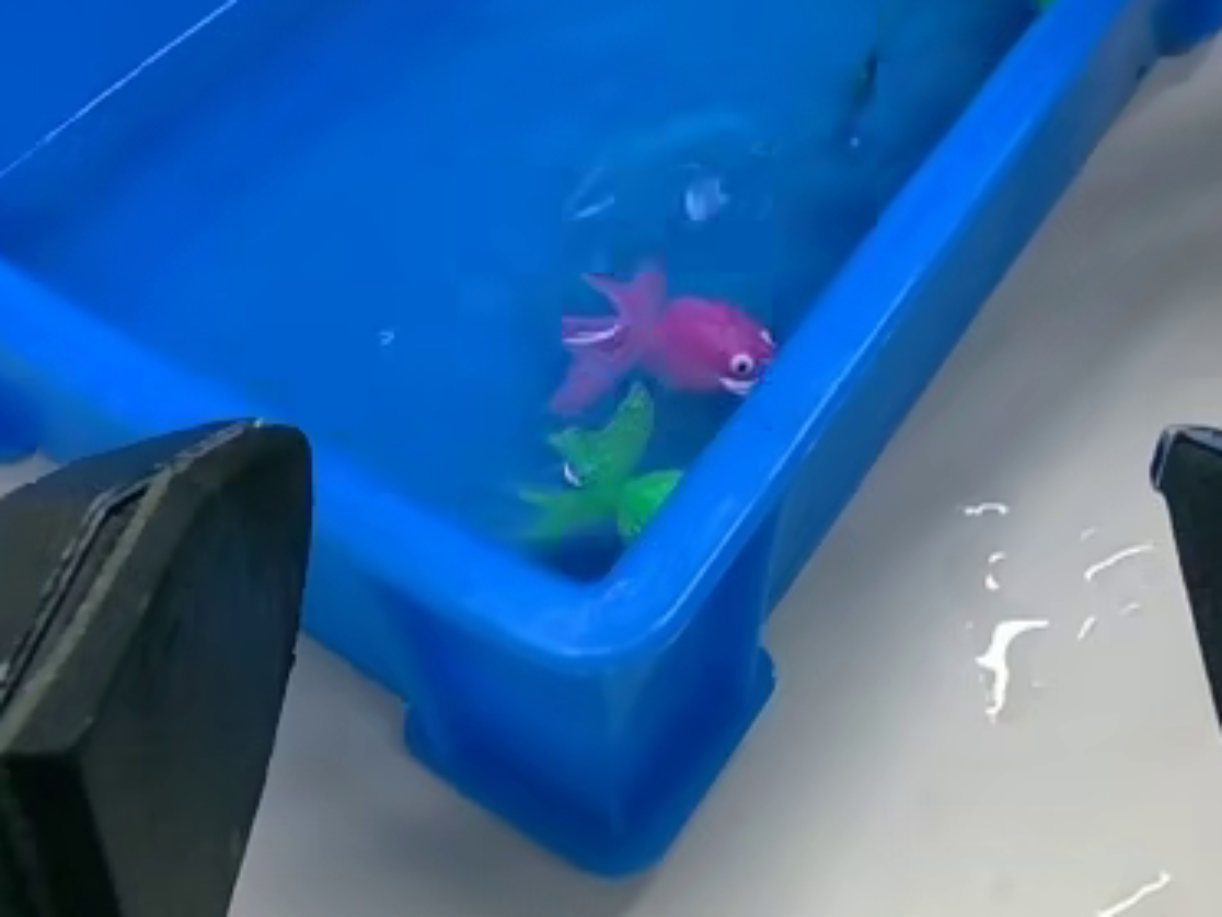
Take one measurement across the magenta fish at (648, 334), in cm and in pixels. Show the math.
Physical span: about 3.5 cm
Endpoints: (565, 346), (753, 321)
Span in pixels = sqrt((753 - 565)^2 + (346 - 321)^2) = 190 px
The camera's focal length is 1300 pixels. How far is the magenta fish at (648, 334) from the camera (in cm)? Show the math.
Depth = focal length * physical span / span in pixels = 1300 * 3.5 / 190 = 23.9 cm
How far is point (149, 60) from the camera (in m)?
0.265
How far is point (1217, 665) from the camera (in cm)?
9.1
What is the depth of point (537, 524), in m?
0.224
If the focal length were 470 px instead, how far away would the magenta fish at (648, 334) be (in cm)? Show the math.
Depth = focal length * physical span / span in pixels = 470 * 3.5 / 190 = 8.7 cm
